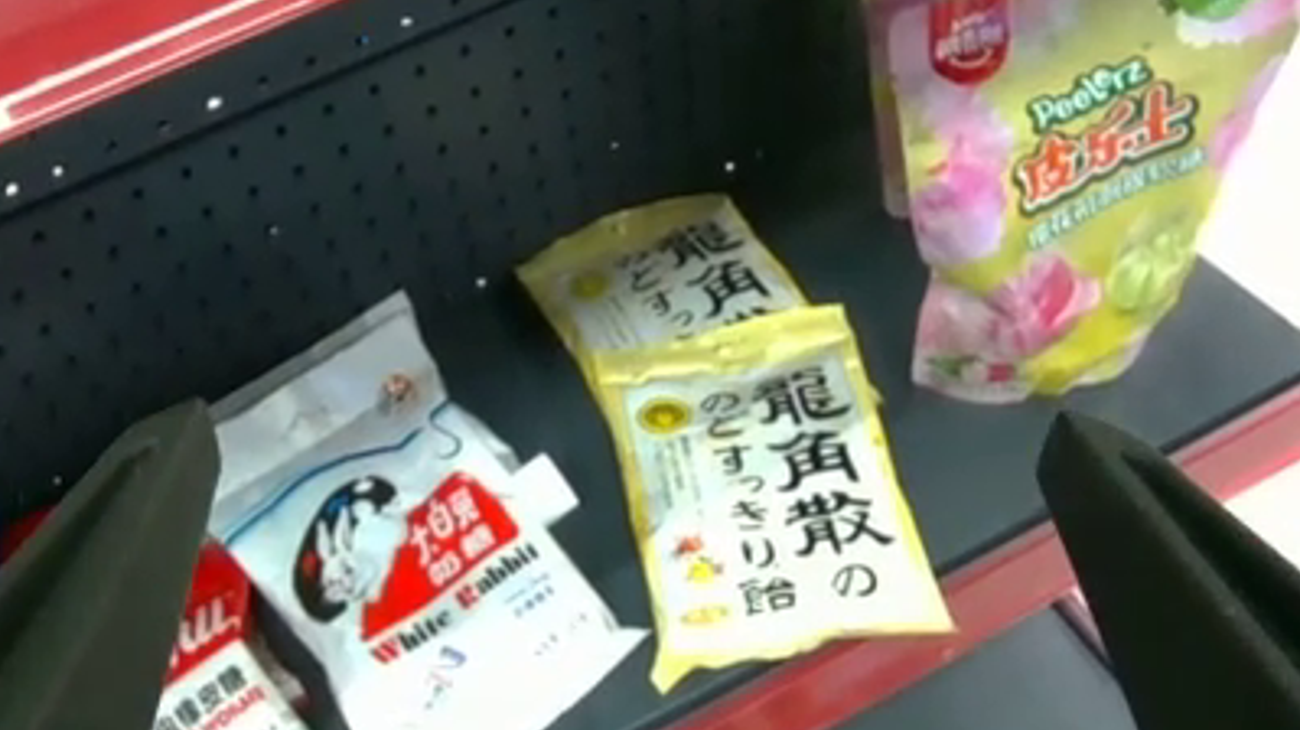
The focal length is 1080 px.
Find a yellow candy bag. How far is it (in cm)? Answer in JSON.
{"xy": [770, 519], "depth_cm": 50.1}
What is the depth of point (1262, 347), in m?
0.548
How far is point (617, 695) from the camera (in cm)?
48.4
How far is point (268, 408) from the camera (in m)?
0.531
